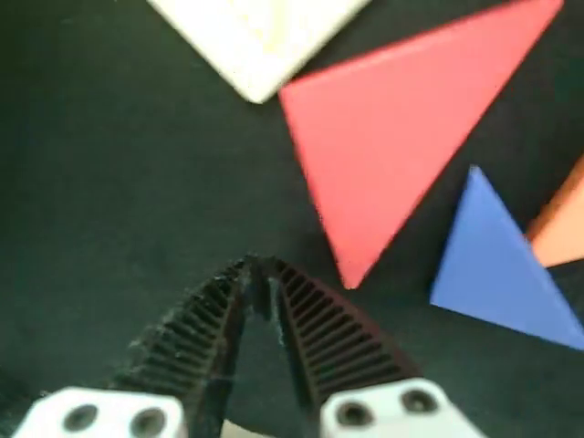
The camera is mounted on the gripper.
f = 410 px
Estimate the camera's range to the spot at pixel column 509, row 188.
12.4 cm.

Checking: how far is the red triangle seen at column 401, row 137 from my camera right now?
11.6 cm.

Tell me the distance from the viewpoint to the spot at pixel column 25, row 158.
12.3 cm.

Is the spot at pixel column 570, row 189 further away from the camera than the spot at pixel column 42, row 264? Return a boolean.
False

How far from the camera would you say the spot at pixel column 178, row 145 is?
12.0 cm.

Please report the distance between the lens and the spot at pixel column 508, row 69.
10.7 cm.

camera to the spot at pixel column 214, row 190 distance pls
12.6 cm.

